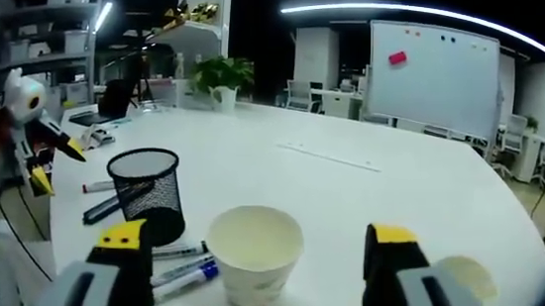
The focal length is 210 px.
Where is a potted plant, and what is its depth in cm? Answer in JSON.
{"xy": [218, 76], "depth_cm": 101.8}
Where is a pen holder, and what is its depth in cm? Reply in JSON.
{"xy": [159, 185], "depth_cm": 18.9}
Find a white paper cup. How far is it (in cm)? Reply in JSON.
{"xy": [256, 242], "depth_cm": 13.4}
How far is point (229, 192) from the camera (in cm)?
33.9
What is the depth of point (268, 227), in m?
0.153
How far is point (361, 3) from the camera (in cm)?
304.9
